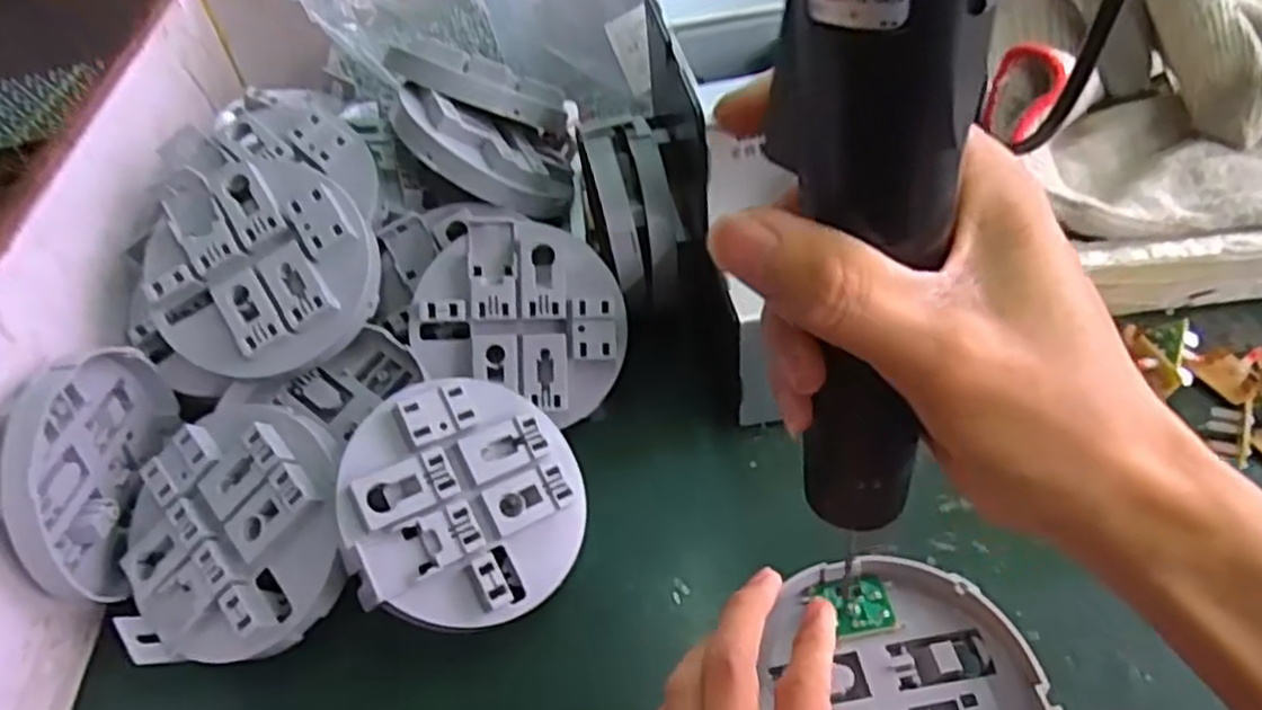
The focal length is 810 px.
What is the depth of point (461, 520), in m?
0.33
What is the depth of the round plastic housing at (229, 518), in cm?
33.6
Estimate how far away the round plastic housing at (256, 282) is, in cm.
38.4
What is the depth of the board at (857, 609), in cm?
31.9
